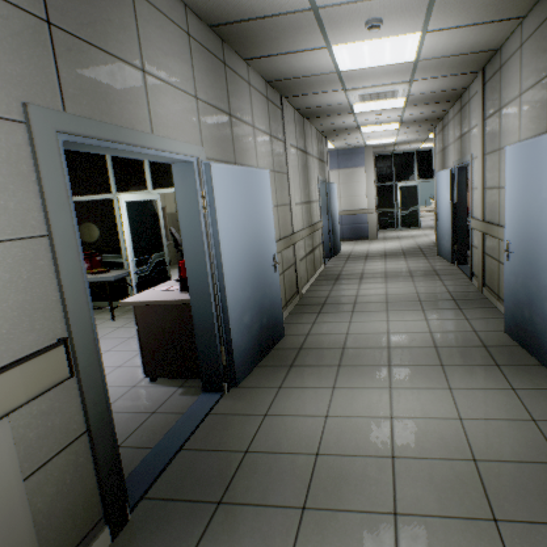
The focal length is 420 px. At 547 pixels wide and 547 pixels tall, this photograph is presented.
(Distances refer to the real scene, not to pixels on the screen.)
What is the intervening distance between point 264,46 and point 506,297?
374 cm

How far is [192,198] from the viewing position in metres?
3.57

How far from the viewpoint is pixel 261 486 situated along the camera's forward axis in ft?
8.35

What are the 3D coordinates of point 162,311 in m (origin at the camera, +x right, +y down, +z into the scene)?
(-1.06, 0.37, 4.12)

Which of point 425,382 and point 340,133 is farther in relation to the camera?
point 340,133

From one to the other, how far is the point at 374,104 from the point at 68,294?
23.3 feet

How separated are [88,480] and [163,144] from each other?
83.1 inches

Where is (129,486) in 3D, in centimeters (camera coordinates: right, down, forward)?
(-89, 133, 267)

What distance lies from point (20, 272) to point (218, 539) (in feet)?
5.32

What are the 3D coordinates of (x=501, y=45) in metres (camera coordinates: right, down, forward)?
(2.76, -2.75, 4.93)

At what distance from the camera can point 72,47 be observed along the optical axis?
223cm

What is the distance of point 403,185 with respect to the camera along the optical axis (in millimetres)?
17441

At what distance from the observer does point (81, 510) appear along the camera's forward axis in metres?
2.10

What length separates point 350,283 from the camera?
26.4 feet

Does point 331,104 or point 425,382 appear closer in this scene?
point 425,382

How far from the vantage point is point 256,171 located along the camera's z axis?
4.53 meters

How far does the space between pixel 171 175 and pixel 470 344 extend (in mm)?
5531

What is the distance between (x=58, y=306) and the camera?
203 cm

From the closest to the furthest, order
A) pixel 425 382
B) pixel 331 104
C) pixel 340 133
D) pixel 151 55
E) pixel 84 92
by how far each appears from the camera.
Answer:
pixel 84 92, pixel 151 55, pixel 425 382, pixel 331 104, pixel 340 133

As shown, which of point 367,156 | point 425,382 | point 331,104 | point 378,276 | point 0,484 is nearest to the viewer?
point 0,484

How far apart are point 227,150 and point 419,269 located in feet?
19.4

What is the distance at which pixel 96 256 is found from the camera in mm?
7520
